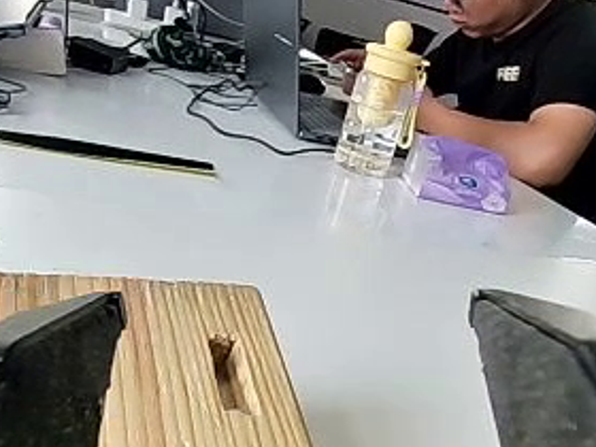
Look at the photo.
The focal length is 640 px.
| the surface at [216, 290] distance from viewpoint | 300 mm |
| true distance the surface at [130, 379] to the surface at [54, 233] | 249 mm |
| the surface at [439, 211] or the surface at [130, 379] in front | the surface at [130, 379] |
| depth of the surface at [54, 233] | 458 mm |
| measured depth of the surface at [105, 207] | 527 mm |
